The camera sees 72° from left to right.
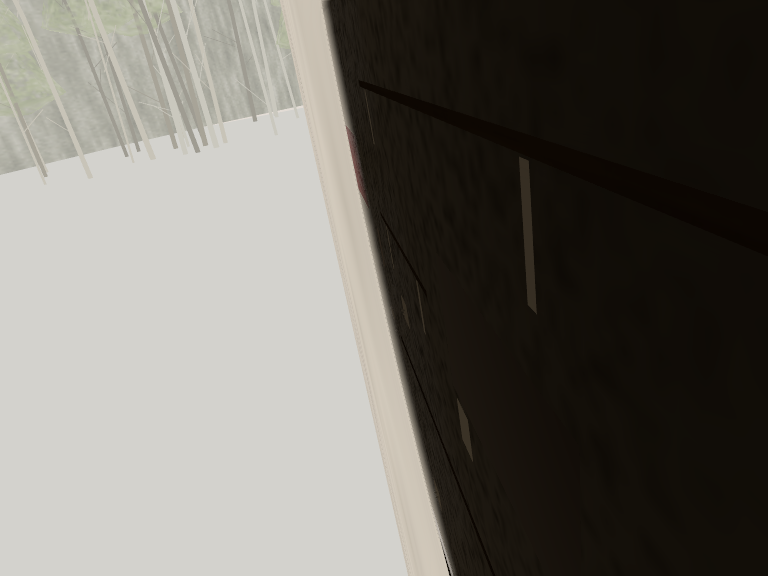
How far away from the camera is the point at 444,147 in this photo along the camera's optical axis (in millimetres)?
618

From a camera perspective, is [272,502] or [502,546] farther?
[272,502]

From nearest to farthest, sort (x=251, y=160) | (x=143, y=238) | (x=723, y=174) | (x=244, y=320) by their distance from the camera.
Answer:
(x=723, y=174) < (x=244, y=320) < (x=143, y=238) < (x=251, y=160)

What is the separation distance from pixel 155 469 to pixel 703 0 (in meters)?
3.995

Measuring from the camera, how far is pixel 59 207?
13.043 meters

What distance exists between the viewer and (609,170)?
0.280 metres

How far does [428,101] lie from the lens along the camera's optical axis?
64.7 centimetres

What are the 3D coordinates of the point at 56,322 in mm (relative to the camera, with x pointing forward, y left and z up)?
(6254, 3895, -410)

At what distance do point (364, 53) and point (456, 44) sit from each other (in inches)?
27.30

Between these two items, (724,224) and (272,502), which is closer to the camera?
(724,224)

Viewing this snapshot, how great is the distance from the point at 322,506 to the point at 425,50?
2897 mm

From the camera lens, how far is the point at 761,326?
0.200 metres

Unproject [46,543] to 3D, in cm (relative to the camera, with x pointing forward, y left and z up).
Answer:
(313.2, 201.0, -152.2)

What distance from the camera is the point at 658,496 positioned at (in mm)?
305

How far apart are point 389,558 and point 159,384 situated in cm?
280.1

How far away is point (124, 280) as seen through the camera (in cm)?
721.6

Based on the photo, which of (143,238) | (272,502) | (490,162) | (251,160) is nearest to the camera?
(490,162)

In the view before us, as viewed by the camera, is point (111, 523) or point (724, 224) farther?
point (111, 523)

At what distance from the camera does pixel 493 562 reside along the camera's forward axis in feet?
3.023

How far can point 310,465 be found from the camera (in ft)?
10.995

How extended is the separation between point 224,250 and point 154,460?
174.79 inches

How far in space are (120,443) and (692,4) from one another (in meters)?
4.422

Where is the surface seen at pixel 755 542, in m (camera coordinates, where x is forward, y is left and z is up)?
(0.230, -0.163, -0.111)
